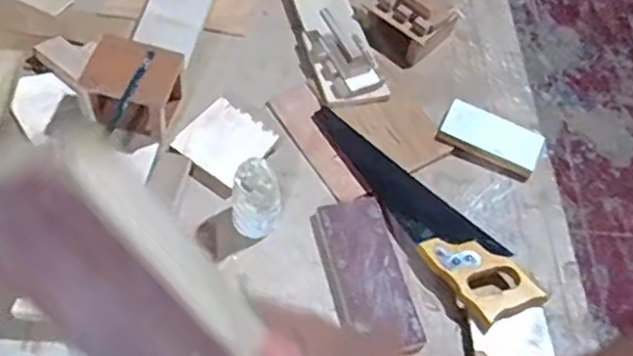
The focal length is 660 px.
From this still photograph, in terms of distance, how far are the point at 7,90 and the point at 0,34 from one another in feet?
0.632

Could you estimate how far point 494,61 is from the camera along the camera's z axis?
3.723 ft

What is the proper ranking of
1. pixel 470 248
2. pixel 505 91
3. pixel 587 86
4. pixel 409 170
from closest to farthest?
pixel 470 248 → pixel 409 170 → pixel 505 91 → pixel 587 86

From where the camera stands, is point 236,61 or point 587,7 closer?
point 236,61

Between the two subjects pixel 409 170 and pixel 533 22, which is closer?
pixel 409 170

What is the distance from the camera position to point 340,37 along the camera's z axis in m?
1.034

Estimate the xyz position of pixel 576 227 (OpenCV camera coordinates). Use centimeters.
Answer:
(65.9, 12.5, 167.8)

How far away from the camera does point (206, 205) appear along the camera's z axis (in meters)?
0.919

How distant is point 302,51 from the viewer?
3.585 feet

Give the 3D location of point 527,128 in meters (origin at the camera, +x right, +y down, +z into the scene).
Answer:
(0.330, -0.077, 1.035)

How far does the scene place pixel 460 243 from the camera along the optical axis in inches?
35.11

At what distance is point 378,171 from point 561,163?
102.4 centimetres

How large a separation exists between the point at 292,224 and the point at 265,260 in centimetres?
6.4

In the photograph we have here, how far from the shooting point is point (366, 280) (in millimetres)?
855

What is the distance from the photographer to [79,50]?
1023 mm

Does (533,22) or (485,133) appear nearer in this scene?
(485,133)

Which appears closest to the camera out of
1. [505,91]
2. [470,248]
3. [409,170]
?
[470,248]

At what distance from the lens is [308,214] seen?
0.911m

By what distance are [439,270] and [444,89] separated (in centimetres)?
33.8

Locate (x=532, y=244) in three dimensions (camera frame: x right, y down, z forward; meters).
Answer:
(0.303, 0.092, 0.929)

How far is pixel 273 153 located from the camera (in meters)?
0.970

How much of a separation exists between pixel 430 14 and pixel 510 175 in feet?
0.974

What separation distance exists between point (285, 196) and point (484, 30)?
1.650 ft
